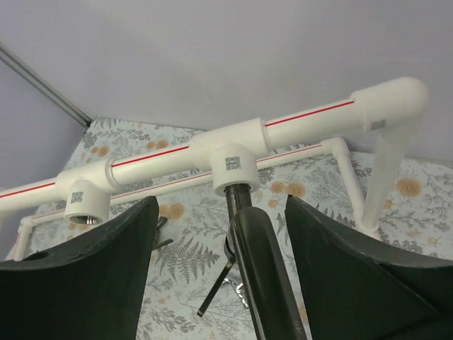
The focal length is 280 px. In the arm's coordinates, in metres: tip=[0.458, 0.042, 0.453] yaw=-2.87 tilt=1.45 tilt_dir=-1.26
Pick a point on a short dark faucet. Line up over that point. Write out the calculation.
Short dark faucet: at (250, 240)
Spot straight below the gripper: (238, 226)
Offset right in the picture ≈ 0.008 m
Offset up in the picture ≈ -0.011 m
Picture right, in the arm's axes = (cos(yaw), sin(yaw)) = (cos(-2.87), sin(-2.87)) = (-0.963, -0.268)
Picture up, in the arm's axes = (-sin(yaw), cos(yaw)) = (0.268, -0.963)
Move = offset right · picture right + offset up · picture up = 0.008 · (-0.963, -0.268) + (-0.011) · (0.268, -0.963) = (-0.011, 0.008) m
New position = tip + move = (0.458, 0.042) + (-0.011, 0.008) = (0.447, 0.050) m
Distance to move = √((-0.011)² + 0.008²) = 0.014 m
Already lined up (within 0.02 m)? 0.014 < 0.02, so yes
